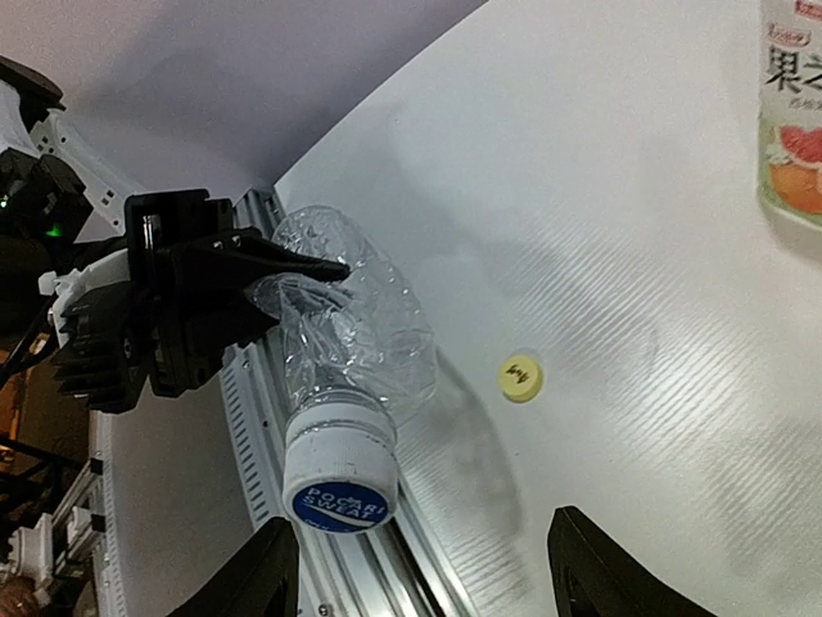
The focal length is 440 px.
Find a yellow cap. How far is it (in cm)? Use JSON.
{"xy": [520, 373], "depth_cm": 28.9}
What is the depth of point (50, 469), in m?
2.757
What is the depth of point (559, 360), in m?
0.284
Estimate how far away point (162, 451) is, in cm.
52.2
